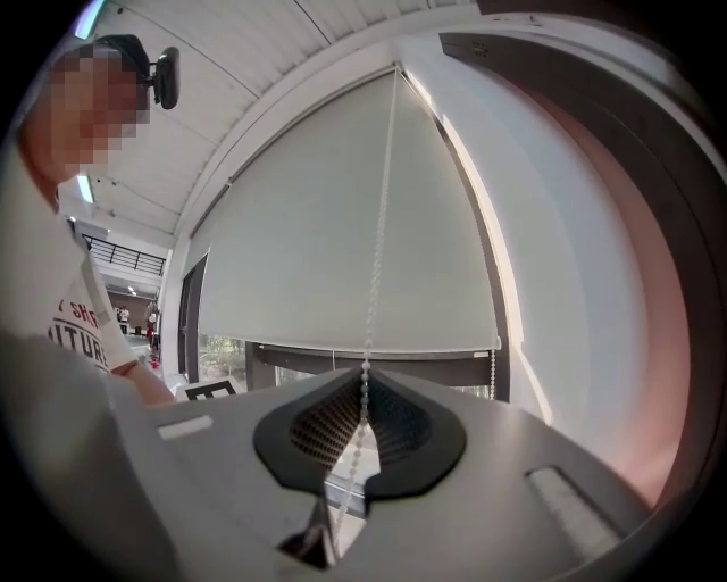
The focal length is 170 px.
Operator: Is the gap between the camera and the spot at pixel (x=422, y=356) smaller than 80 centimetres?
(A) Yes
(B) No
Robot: A
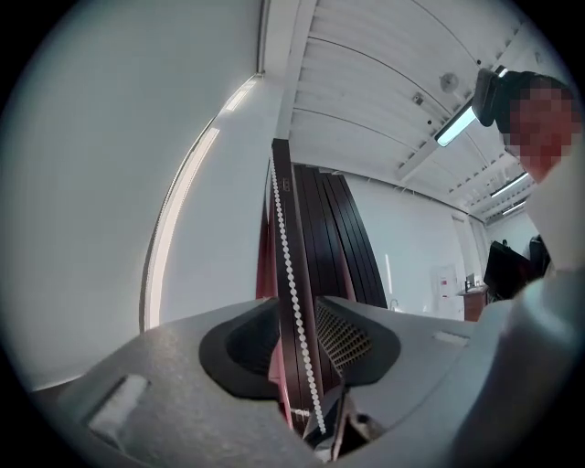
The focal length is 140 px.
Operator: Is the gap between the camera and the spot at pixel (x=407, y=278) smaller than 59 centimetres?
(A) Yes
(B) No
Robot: B
